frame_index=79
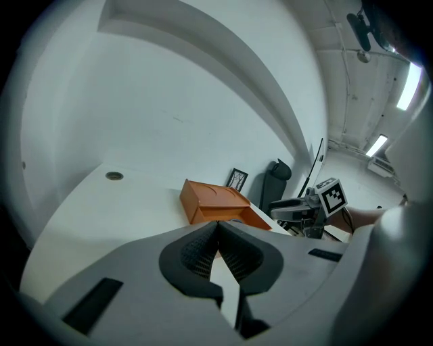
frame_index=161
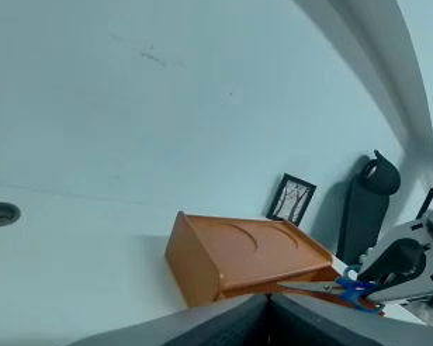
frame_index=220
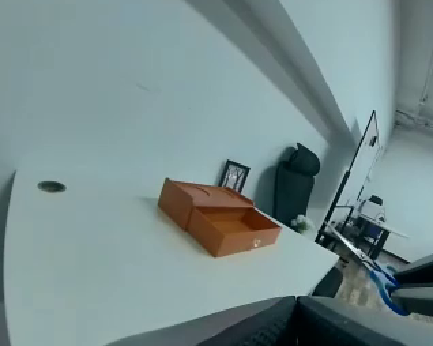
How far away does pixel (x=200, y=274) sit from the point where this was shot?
About 37.4 cm.
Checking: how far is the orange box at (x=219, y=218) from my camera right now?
About 62.6 cm.
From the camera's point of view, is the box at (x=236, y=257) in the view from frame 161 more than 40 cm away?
No.
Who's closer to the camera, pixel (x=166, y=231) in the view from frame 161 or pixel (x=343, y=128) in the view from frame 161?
Pixel (x=166, y=231) in the view from frame 161.
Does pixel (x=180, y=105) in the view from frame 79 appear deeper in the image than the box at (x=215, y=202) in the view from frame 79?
Yes.
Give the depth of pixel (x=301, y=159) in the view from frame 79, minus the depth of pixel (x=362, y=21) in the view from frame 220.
52.3 cm.
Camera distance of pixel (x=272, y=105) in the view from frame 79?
About 69.6 cm.
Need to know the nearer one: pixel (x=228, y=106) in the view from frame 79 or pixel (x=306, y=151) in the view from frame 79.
Pixel (x=228, y=106) in the view from frame 79.
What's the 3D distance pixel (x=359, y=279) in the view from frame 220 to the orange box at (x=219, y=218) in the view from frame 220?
About 292.8 cm.
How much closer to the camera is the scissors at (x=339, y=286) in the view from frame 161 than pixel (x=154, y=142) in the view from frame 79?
21.0 cm.
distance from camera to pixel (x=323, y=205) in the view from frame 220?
About 231.0 cm.
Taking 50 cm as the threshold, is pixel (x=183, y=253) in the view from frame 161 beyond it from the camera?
No.
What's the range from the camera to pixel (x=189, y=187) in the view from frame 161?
About 53.2 cm.
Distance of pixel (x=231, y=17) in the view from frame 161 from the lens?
About 42.2 cm.
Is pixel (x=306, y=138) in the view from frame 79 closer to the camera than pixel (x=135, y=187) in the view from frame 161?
No.
